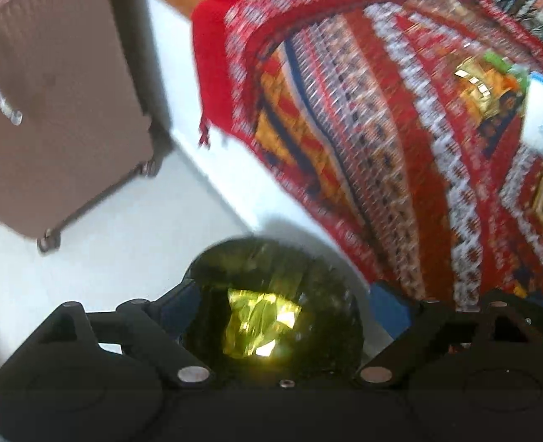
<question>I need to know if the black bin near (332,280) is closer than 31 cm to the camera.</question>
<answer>no</answer>
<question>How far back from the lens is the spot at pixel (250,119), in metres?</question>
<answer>The depth is 0.354 m.</answer>
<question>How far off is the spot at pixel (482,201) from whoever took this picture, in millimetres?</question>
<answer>That's 240 mm.</answer>
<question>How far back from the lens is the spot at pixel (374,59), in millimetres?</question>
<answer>Its depth is about 279 mm.</answer>
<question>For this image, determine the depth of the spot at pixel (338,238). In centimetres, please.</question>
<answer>Maybe 40.7 cm.</answer>
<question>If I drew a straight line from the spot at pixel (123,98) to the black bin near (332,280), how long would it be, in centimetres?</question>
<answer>roughly 58.2 cm</answer>
